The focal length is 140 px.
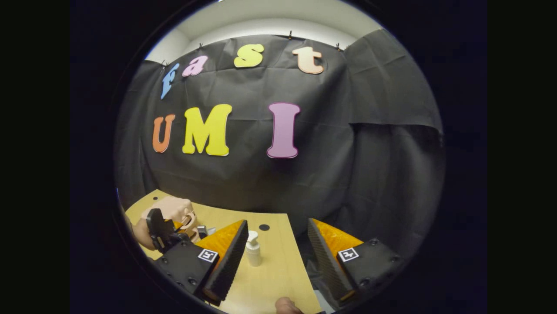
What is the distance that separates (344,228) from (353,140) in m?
0.64

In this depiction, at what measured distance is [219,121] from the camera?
69.0cm

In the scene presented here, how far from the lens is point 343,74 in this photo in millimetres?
686

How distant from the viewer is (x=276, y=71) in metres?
0.64

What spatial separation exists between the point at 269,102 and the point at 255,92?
0.10 metres

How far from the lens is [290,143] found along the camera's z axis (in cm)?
73.0

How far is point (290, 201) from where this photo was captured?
0.81 meters

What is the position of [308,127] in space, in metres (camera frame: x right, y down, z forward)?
(0.165, -0.260, 0.725)

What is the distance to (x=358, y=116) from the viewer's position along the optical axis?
0.70 m

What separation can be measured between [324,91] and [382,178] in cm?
63.4

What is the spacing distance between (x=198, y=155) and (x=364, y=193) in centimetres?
98.5

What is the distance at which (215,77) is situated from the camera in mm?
631

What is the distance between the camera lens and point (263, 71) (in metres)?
0.64

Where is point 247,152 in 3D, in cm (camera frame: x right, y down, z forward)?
(-15.5, -10.3, 72.5)

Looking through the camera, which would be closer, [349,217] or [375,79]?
[375,79]

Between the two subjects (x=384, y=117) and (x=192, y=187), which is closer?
(x=384, y=117)

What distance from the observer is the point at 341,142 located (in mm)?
774

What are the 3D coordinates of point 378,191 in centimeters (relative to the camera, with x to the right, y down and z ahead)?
(53.7, 12.5, 61.5)

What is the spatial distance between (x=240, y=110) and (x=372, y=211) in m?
0.95

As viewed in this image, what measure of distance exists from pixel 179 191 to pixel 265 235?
2.069 feet
